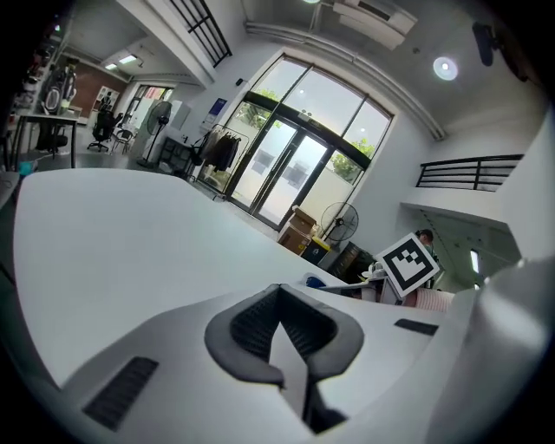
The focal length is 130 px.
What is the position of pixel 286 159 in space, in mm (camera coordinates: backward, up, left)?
(-2773, 1417, -198)

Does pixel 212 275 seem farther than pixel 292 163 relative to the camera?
No

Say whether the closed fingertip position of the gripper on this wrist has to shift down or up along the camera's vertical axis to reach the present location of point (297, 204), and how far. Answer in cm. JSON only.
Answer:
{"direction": "up", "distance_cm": 46.0}

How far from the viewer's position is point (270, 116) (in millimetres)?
2514

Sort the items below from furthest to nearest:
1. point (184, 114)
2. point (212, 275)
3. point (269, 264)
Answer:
point (184, 114)
point (269, 264)
point (212, 275)

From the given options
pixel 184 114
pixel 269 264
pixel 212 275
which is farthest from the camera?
pixel 184 114

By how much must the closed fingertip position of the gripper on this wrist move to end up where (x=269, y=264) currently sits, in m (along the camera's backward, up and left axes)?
(-0.262, -0.070, 0.033)

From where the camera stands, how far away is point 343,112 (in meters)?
2.38

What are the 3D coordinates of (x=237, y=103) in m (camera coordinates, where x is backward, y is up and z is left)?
(-2.405, 2.813, 0.962)

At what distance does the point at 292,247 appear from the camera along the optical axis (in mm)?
2259

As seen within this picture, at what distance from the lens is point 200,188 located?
271.9cm

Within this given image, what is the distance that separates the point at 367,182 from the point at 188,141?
13.769 ft

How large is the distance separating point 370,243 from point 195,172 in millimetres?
4523

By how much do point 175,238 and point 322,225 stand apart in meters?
3.00

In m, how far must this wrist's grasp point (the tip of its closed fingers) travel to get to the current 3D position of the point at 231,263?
0.22

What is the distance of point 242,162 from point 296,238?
83.22 inches

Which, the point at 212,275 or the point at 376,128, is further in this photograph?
the point at 376,128

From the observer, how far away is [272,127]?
263.9cm

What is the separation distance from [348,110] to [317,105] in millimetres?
754

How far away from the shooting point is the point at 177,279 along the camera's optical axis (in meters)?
0.18

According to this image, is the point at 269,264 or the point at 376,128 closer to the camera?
the point at 269,264

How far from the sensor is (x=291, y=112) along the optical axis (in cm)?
245.8

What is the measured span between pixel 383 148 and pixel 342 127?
1066 millimetres

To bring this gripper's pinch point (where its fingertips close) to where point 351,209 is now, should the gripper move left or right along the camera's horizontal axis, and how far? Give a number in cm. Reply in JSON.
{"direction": "right", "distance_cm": 159.6}

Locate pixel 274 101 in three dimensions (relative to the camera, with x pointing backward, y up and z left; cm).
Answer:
(-242.3, 280.9, 7.8)

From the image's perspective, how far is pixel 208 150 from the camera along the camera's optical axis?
232.5 centimetres

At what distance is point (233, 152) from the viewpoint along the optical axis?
2.36 metres
